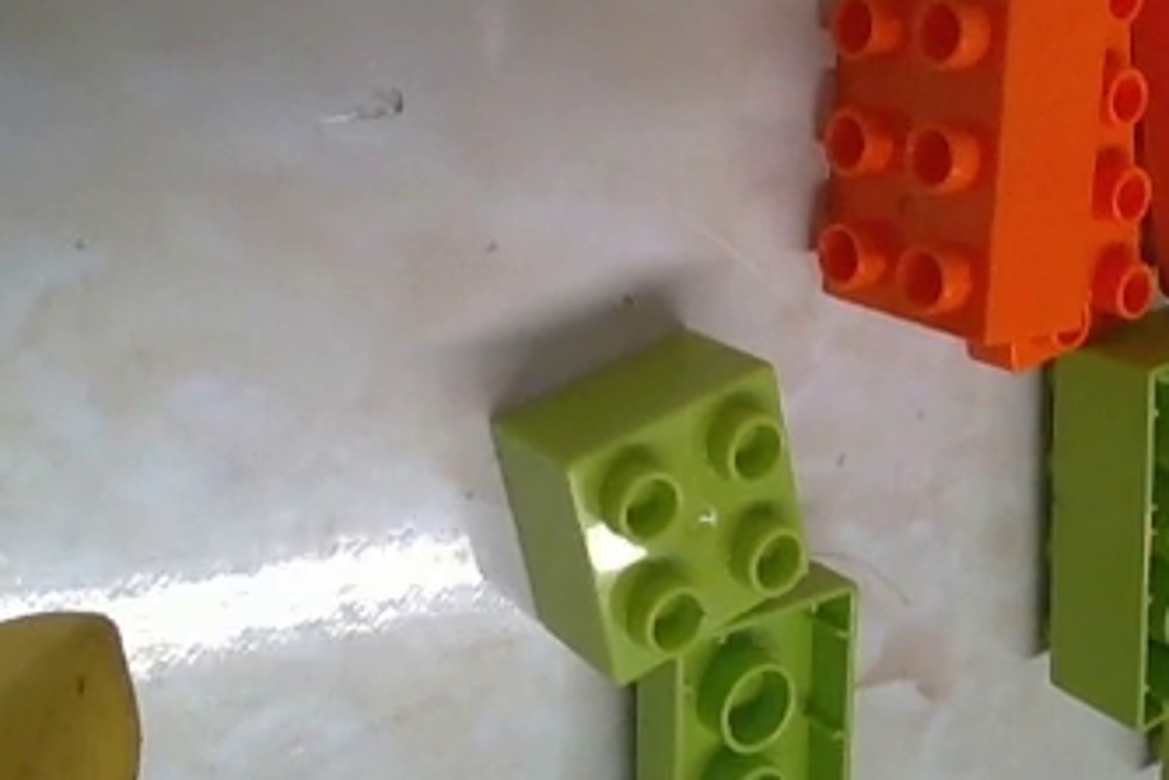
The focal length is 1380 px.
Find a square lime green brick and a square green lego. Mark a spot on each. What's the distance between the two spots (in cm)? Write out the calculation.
Square lime green brick: at (1153, 407), depth ≈ 21.3 cm
Square green lego: at (649, 473), depth ≈ 16.0 cm
Difference across the image ≈ 7.8 cm
Depth difference = 21.3 − 16.0 = 5.3 cm
Straight-line distance = √(difference across the image² + depth difference²) = √(7.8² + 5.3²) = 9.4 cm
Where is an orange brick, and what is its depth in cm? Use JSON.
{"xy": [992, 187], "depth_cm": 17.4}
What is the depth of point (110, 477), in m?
0.15
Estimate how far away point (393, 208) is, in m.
0.16
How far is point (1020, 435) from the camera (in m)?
0.23
